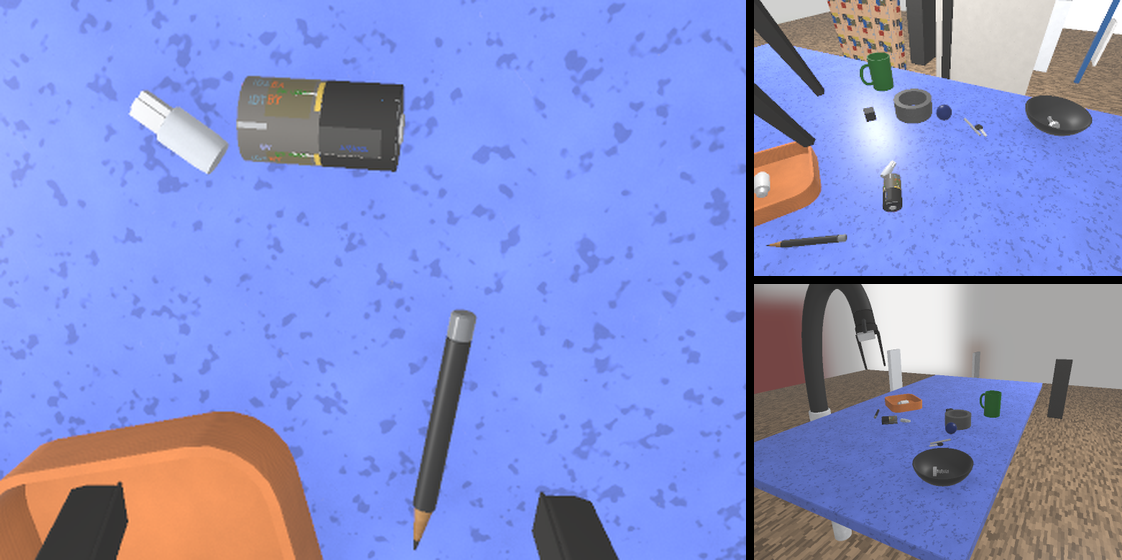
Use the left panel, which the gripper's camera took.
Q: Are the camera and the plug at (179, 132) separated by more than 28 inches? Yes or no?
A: no
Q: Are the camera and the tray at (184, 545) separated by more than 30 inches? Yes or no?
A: no
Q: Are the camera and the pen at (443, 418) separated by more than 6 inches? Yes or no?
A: yes
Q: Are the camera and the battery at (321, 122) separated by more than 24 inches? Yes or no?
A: no
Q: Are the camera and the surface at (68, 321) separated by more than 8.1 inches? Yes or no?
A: yes
